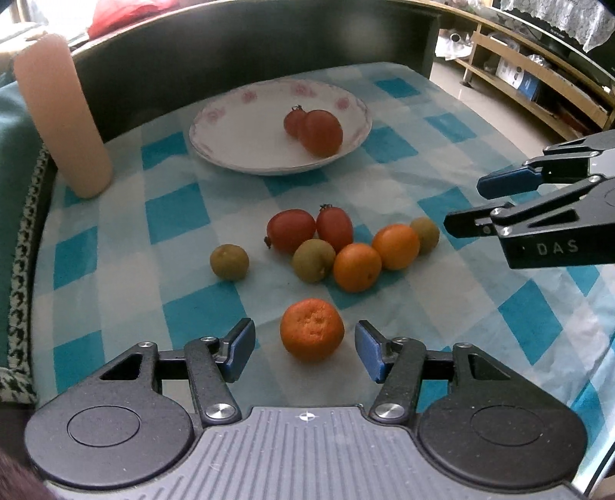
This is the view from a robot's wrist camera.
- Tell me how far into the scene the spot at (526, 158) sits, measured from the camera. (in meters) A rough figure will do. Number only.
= 0.28
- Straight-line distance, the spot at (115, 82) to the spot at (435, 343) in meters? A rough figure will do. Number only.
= 0.43
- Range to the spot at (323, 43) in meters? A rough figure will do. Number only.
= 0.33
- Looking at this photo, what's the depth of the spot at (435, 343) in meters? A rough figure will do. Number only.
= 0.17
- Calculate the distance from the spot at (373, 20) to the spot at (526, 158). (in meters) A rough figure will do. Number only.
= 0.30
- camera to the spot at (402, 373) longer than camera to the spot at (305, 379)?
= Nope
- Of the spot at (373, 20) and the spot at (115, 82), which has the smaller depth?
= spot at (115, 82)
